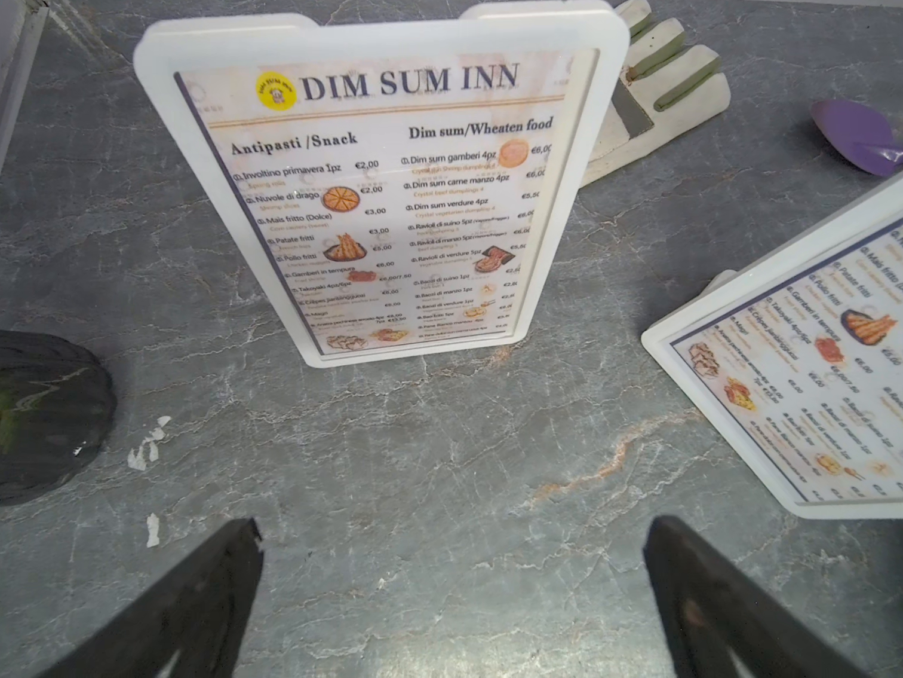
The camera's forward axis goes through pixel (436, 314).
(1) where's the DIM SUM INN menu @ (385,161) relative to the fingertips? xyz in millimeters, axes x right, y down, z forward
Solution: -25, -111, 75
